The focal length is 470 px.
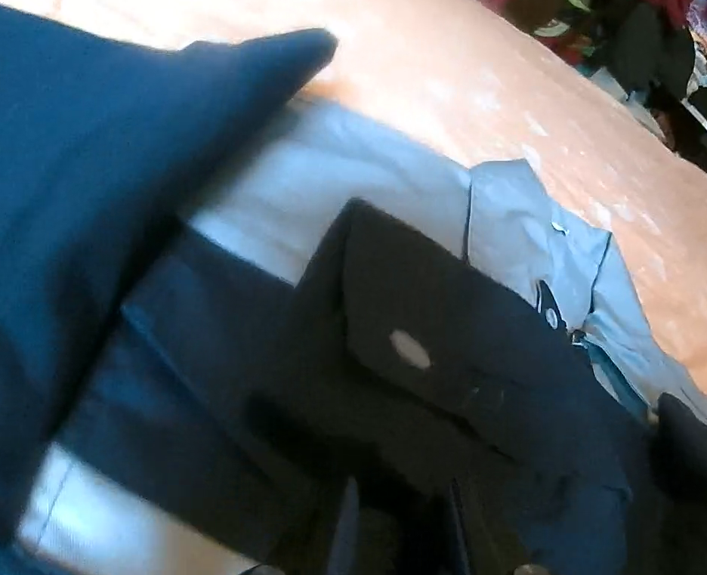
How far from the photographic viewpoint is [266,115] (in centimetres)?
18.7

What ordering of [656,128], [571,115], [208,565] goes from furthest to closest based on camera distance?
[656,128] > [571,115] > [208,565]

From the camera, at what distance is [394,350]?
0.18m

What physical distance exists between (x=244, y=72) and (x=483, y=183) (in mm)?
155

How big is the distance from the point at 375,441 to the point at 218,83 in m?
0.15

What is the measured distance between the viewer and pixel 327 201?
0.19 m

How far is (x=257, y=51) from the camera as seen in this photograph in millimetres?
187

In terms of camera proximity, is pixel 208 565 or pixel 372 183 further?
pixel 372 183

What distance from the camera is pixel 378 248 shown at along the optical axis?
195mm

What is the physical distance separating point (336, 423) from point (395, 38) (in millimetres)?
351

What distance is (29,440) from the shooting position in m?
0.10

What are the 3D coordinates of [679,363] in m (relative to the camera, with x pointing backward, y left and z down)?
(-0.288, -0.249, 0.051)

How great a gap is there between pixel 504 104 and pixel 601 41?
103.6 cm

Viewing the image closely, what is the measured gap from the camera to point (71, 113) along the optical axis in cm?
14.9

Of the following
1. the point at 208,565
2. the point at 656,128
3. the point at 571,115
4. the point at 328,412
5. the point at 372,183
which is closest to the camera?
the point at 208,565

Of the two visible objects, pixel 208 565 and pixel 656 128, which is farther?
pixel 656 128

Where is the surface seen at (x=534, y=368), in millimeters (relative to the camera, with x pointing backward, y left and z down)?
(-205, -86, 37)

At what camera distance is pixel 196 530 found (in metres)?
0.12

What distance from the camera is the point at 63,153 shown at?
0.14 metres

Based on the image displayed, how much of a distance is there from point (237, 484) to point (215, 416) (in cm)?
2.2

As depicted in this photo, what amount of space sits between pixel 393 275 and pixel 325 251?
0.101 ft

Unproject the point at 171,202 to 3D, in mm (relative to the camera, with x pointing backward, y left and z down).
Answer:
(-156, 65, -32)

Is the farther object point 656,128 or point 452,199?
point 656,128
